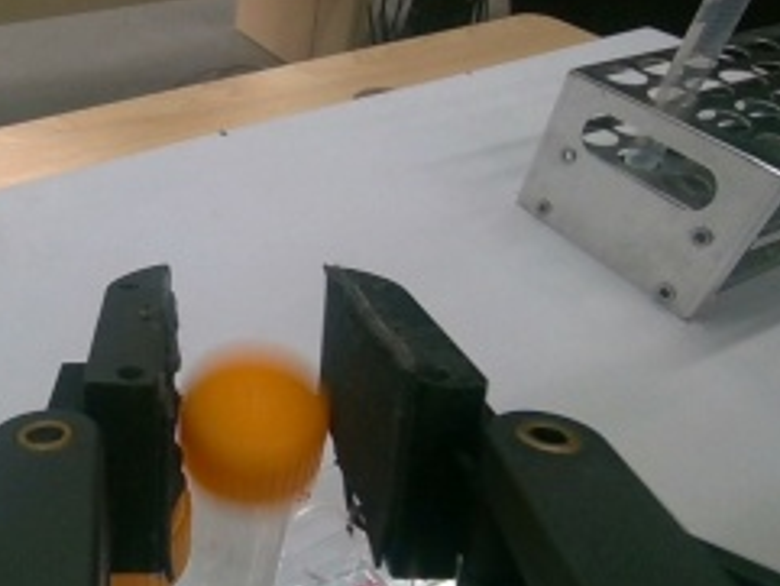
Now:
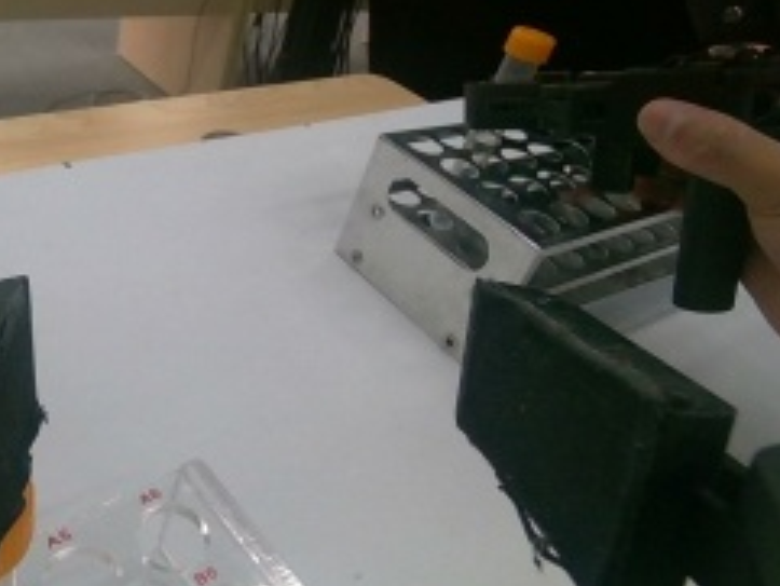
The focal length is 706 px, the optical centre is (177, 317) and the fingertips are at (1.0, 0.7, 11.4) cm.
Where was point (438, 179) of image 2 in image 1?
[647, 111]
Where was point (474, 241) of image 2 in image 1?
[696, 177]
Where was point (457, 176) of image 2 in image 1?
[668, 106]
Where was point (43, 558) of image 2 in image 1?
[291, 516]
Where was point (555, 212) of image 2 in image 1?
out of view
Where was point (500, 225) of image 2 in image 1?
[731, 154]
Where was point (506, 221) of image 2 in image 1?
[740, 150]
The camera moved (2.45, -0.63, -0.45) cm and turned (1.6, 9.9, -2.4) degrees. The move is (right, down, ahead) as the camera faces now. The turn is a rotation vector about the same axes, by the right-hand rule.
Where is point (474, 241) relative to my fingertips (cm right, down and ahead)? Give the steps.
In image 1: (696, 177)
Lens distortion: small
With the camera's turn undone = (696, 177) rotated by (-1.6, -9.9, 2.4) degrees = (530, 228)
Shift in x = 530 - 474 = 56 px
Pixels from centre = 530 - 177 = 353 px
Depth = (focal length * move right - pixels from centre * move ahead) / shift = (706 * 2.45 - 353 * (-0.45)) / 56 = (1729.7 - (-158.85)) / 56 = 1888.55 / 56 = 33.7 cm
Right of the camera = (x - centre x) * depth / focal length = (474 - 177) * 33.7 / 706 = 14.2 cm
Down from the camera = (y - centre y) * depth / focal length = (241 - 317) * 33.7 / 706 = -3.6 cm
From the fingertips = (right, down, depth) - fingertips = (14.2, -3.6, 33.7) - (1.0, 0.7, 11.4) = (13.2, -4.3, 22.3) cm
Is that point where the fingertips would close? no
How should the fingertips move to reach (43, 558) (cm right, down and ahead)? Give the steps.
In image 1: (291, 516)
Lens distortion: small
With the camera's turn undone = (291, 516) rotated by (-1.6, -9.9, 2.4) degrees = (160, 537)
Shift in x = 160 - 43 = 117 px
Pixels from centre = 160 - 177 = -17 px
Depth = (focal length * move right - pixels from centre * move ahead) / shift = (706 * 2.45 - (-17) * (-0.45)) / 117 = (1729.7 - 7.65) / 117 = 1722.05 / 117 = 14.7 cm
Right of the camera = (x - centre x) * depth / focal length = (43 - 177) * 14.7 / 706 = -2.8 cm
Down from the camera = (y - centre y) * depth / focal length = (558 - 317) * 14.7 / 706 = 5.0 cm
From the fingertips = (right, down, depth) - fingertips = (-2.8, 5.0, 14.7) - (1.0, 0.7, 11.4) = (-3.8, 4.3, 3.3) cm
Is that point where the fingertips would close? no
